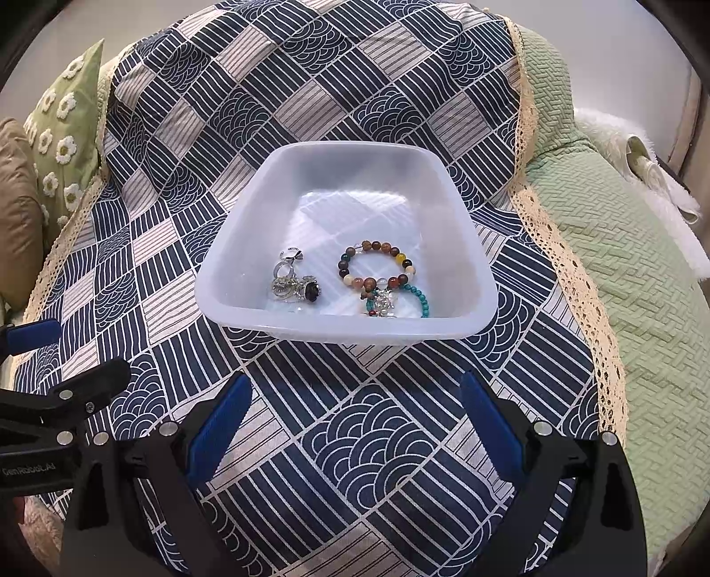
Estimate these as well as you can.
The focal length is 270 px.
- Pixel 355,482 or pixel 152,225, farther from camera? Use a full sentence.
- Measured from the camera, the farther of pixel 355,482 and pixel 152,225 is pixel 152,225.
- How far is pixel 388,480 from where the picture was taken in inches? No need to be exact. Use a full sentence.
- Pixel 388,480 sits 6 inches from the camera.
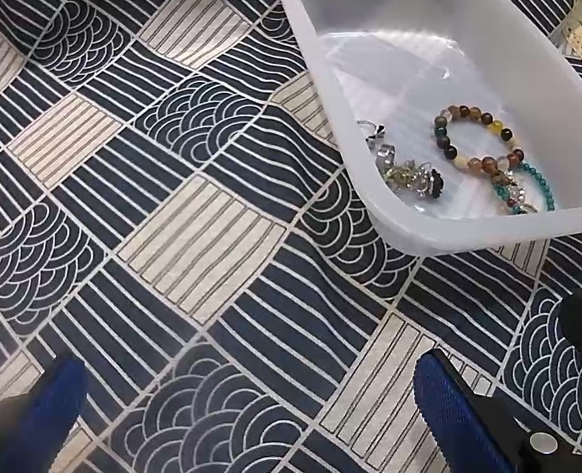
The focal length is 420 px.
- Pixel 220,253 or pixel 309,454, farther from camera? Use a full sentence.
- Measured from the camera, the farther of pixel 220,253 and pixel 309,454 is pixel 220,253.
- How far is pixel 91,463 from where the picture was taken in inches? No need to be exact. Use a full sentence.
- Pixel 91,463 sits 6 inches from the camera.
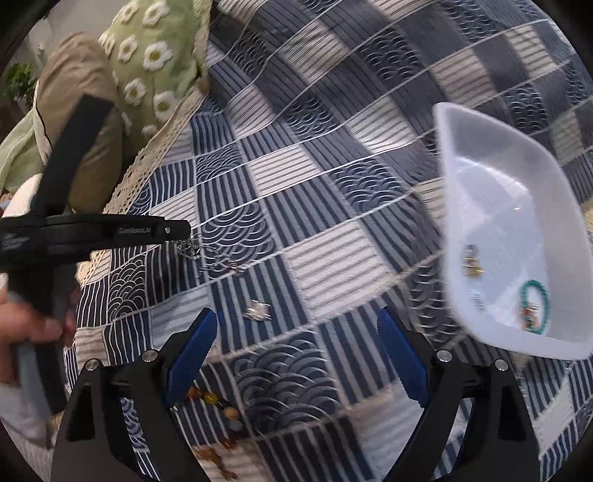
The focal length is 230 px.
- Pixel 386,95 or pixel 166,326, farther from camera? Use a full sentence.
- Measured from the camera, the farther of pixel 386,95 and pixel 166,326 is pixel 386,95.
- How far is pixel 491,264 from where the picture was taken in inches? No need to be exact. Use a full sentence.
- Pixel 491,264 sits 6 inches from the camera.
